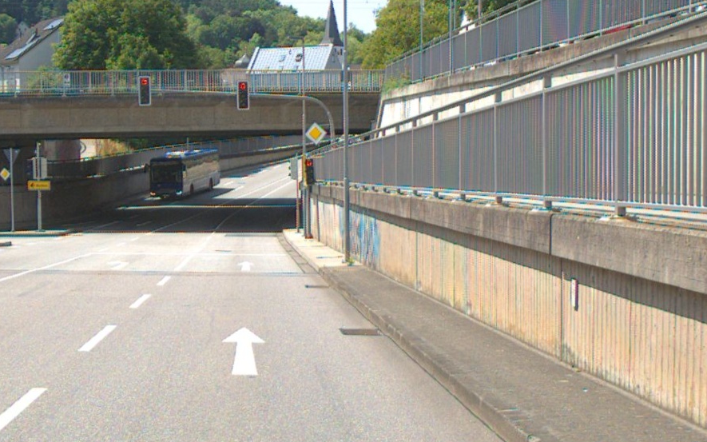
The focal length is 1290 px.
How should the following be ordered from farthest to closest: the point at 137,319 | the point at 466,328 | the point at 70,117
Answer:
1. the point at 70,117
2. the point at 137,319
3. the point at 466,328

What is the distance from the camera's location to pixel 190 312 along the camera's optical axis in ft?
61.9

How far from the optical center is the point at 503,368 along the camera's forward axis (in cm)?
1124

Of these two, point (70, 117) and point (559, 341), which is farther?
point (70, 117)

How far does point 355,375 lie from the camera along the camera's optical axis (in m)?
12.0

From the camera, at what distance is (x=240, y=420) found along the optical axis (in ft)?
30.0

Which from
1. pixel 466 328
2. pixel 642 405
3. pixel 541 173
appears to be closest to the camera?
pixel 642 405

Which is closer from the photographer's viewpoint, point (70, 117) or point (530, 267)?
point (530, 267)

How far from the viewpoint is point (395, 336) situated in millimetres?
15495

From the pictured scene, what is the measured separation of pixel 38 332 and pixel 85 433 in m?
7.13

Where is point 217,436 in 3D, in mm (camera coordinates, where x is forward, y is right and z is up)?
(8602, -909, -1370)

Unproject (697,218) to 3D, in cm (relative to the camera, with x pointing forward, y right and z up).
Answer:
(985, 257, 2)

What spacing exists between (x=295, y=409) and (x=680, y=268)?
10.1ft

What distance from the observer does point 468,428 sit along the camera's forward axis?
915cm

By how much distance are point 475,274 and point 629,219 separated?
647 cm

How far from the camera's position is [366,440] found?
8634 millimetres

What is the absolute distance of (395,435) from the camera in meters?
8.76

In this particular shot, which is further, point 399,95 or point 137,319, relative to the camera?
point 399,95

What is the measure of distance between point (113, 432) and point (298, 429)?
1263mm

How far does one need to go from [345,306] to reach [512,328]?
6.54 meters

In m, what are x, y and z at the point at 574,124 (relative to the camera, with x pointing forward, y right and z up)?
(11.69, 1.97, 0.82)

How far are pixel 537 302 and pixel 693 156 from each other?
174 inches

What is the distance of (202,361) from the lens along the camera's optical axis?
41.7ft
